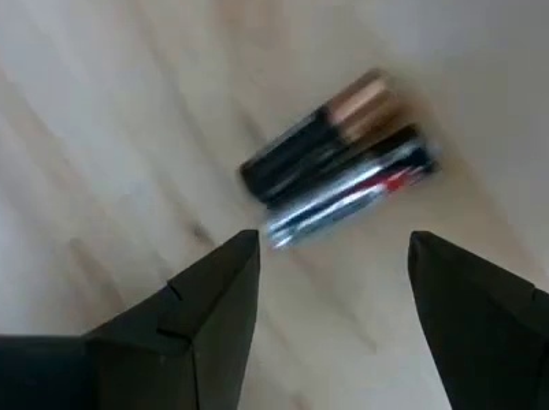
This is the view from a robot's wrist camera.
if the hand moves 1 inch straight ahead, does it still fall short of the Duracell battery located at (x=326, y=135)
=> no
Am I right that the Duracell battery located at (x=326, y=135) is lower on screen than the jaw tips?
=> no
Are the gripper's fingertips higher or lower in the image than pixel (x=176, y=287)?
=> higher
